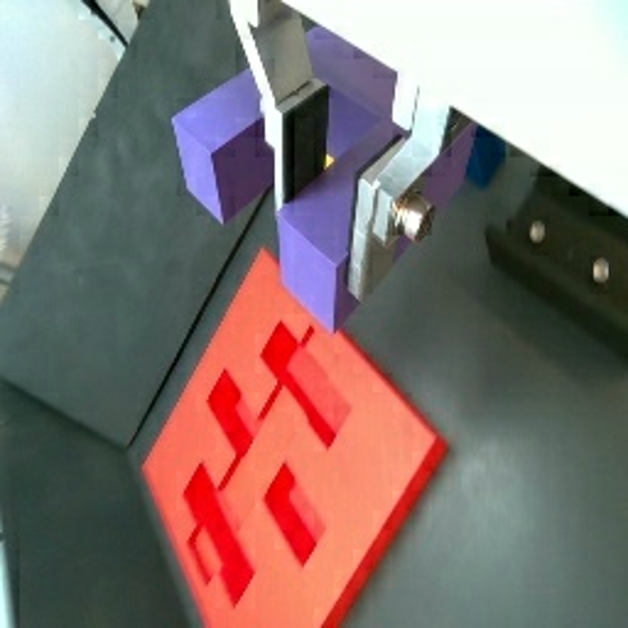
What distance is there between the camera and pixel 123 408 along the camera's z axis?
52.0 cm

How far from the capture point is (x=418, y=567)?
315mm

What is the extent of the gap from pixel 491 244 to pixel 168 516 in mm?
365

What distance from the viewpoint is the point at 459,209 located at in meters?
0.366

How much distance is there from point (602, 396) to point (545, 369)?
38 mm

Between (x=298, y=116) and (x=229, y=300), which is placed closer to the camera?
(x=298, y=116)

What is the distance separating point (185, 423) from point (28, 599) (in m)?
0.181

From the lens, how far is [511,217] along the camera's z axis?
34.1 centimetres

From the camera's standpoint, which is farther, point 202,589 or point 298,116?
point 202,589

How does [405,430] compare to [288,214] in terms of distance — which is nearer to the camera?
[288,214]

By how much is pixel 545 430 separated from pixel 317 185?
246mm

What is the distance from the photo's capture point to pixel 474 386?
1.065 ft

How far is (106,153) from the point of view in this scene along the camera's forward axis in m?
0.466

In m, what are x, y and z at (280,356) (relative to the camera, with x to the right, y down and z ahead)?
(-0.028, 0.033, 0.416)

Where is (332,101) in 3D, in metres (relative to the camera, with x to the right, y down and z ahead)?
(0.013, -0.084, 0.200)

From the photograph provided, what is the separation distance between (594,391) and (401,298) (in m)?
0.164

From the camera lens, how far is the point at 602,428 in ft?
0.902

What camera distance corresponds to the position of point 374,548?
30.0 centimetres

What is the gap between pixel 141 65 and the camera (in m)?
0.455

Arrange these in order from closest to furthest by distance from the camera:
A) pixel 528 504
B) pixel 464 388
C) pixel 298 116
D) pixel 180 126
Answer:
pixel 298 116 → pixel 180 126 → pixel 528 504 → pixel 464 388

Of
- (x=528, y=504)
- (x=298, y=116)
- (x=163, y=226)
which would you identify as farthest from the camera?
(x=163, y=226)

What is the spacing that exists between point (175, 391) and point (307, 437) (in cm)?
24.9

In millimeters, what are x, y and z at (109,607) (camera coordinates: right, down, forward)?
(-202, 223, 388)
